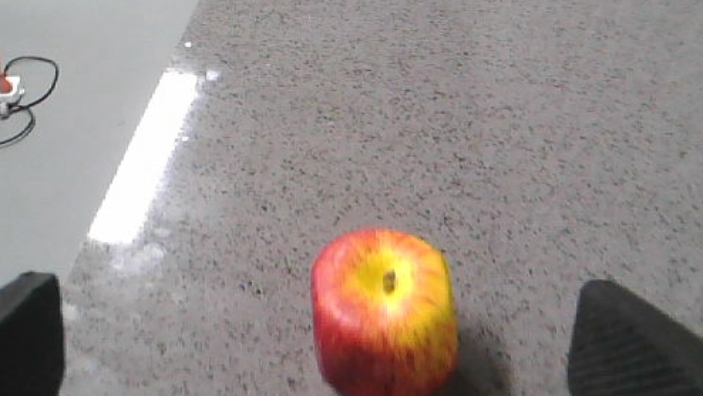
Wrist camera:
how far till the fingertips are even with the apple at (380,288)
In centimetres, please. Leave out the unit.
15.4
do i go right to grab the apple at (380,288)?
Yes
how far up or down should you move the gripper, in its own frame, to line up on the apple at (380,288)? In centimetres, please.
8.9 down
